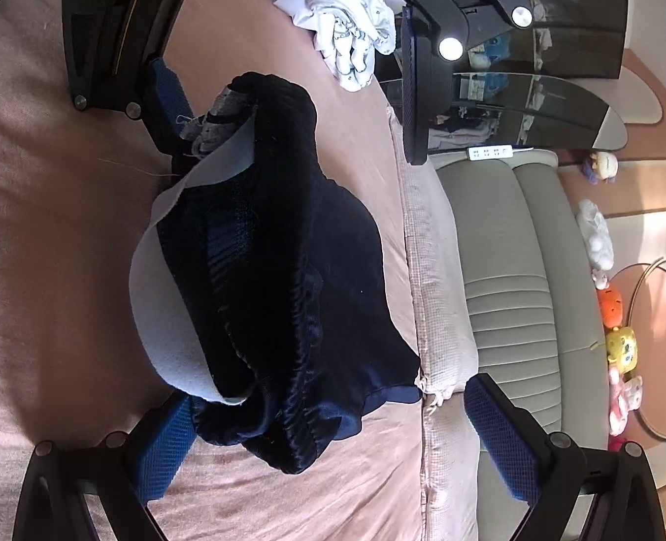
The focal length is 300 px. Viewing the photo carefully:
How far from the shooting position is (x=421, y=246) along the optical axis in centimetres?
60.2

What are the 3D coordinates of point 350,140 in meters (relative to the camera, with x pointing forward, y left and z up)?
(0.379, -0.023, 0.175)

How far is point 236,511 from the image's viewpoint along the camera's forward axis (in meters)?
0.101

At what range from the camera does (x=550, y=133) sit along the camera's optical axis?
1.504 metres

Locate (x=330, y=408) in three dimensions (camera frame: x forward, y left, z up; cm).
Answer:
(10.8, 0.1, -5.3)

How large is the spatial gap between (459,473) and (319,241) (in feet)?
1.943

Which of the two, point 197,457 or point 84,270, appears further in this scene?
point 197,457

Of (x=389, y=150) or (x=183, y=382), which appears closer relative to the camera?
(x=183, y=382)

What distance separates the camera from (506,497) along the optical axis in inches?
24.47

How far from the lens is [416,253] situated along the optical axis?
59.3 centimetres

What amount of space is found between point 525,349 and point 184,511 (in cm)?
94.8

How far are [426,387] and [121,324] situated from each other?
51.3cm

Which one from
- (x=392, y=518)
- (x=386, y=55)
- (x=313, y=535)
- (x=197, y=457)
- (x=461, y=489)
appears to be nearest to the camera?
(x=197, y=457)

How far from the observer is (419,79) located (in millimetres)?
78

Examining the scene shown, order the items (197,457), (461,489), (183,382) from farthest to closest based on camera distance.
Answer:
(461,489)
(197,457)
(183,382)

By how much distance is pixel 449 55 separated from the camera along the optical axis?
0.070 m

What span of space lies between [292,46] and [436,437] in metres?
0.617

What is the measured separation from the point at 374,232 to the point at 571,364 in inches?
36.09

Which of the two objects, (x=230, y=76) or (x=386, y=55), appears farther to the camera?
(x=386, y=55)

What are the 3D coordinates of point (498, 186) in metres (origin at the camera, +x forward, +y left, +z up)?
(0.964, -0.604, 0.316)

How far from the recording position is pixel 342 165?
0.331 meters

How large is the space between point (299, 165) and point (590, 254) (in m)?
1.207

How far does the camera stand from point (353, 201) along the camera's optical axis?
0.275 m
